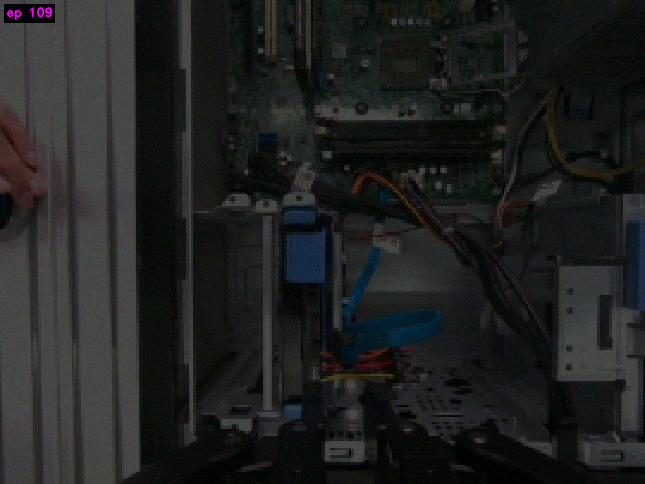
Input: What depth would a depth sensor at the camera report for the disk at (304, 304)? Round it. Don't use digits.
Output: twenty-two centimetres
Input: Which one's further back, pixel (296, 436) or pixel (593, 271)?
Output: pixel (593, 271)
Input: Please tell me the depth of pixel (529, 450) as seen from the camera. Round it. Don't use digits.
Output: ten centimetres
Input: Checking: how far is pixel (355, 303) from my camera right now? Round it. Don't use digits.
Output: thirty centimetres
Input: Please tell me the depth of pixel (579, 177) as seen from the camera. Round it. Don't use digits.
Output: thirty-one centimetres
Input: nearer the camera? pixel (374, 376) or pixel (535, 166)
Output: pixel (374, 376)
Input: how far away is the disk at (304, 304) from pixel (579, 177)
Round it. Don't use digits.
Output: twenty-five centimetres
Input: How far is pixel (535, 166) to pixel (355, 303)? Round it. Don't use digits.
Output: twenty-one centimetres
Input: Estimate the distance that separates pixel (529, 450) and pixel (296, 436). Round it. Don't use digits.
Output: six centimetres
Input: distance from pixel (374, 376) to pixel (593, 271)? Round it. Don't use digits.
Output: thirteen centimetres
